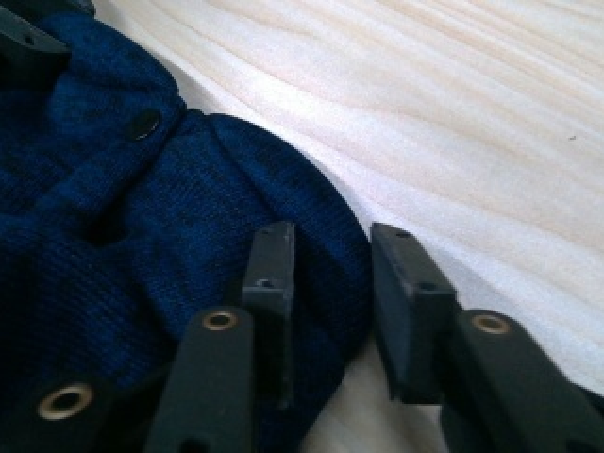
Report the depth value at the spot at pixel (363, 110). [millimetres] It's roughly 135 millimetres from the lens.
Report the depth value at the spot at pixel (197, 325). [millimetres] It's roughly 65 millimetres from the lens.
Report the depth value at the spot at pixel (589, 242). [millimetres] It's roughly 111 millimetres from the lens.
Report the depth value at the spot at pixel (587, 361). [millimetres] It's roughly 102 millimetres from the lens.
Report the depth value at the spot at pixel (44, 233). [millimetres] It's roughly 80 millimetres from the lens.
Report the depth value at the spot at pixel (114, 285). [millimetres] It's roughly 85 millimetres from the lens.
